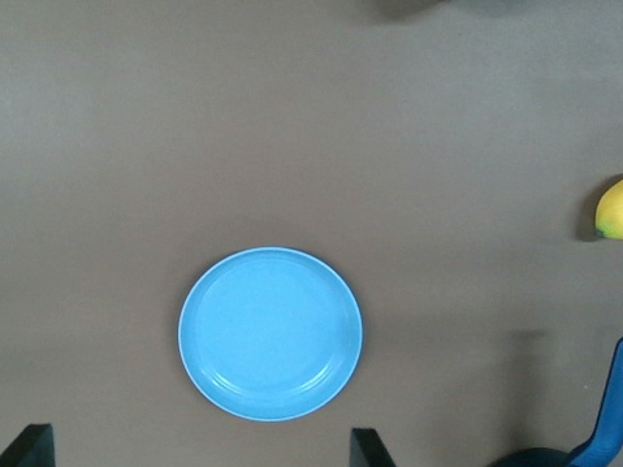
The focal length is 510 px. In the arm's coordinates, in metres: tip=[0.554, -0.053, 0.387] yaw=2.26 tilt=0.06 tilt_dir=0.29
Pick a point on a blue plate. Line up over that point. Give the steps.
Blue plate: at (269, 323)
Going straight down, the gripper lands at: (235, 250)
Offset right in the picture ≈ 0.037 m
Offset up in the picture ≈ -0.082 m
Picture right, in the arm's axes = (cos(yaw), sin(yaw)) = (cos(2.26), sin(2.26)) = (-0.636, 0.772)
Picture up, in the arm's axes = (-sin(yaw), cos(yaw)) = (-0.772, -0.636)
Move = offset right × picture right + offset up × picture up = 0.037 × (-0.636, 0.772) + (-0.082) × (-0.772, -0.636) = (0.040, 0.081) m
Goal = tip + move = (0.554, -0.053) + (0.040, 0.081) = (0.594, 0.028) m
Distance to move = √(0.040² + 0.081²) = 0.090 m
Lined up before moving (within 0.02 m)? 0.090 ≥ 0.02, so no
